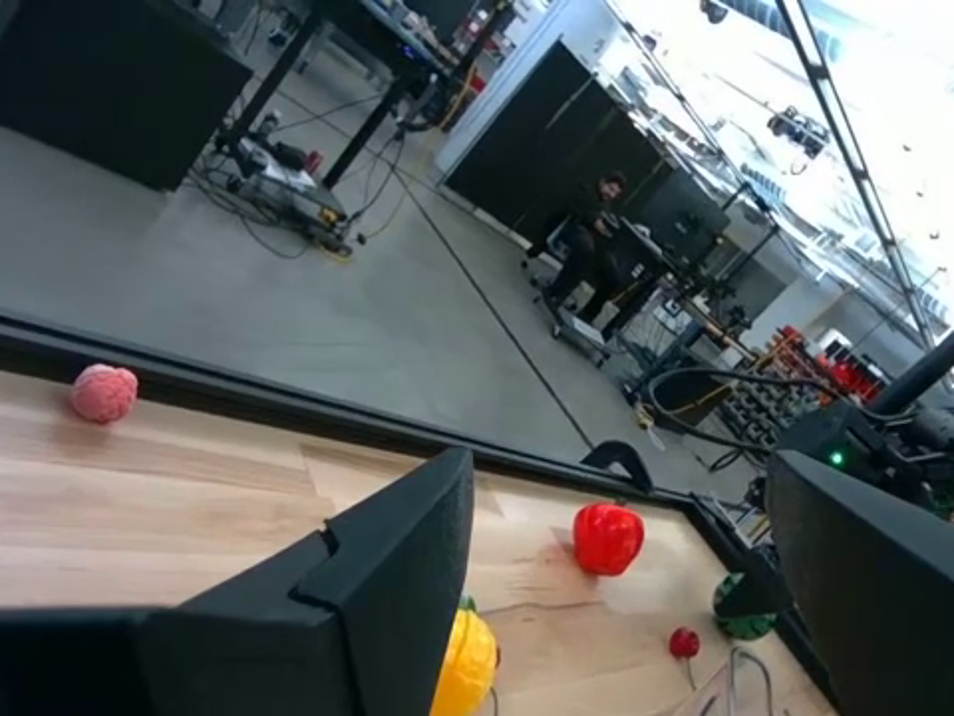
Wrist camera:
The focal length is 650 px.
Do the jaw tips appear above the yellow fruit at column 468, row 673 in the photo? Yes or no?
Yes
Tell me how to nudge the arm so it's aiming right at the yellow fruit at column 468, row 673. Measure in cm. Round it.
Left 5 centimeters, down 17 centimeters
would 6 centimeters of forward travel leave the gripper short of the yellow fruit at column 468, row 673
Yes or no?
Yes
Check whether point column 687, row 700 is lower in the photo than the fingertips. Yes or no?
Yes
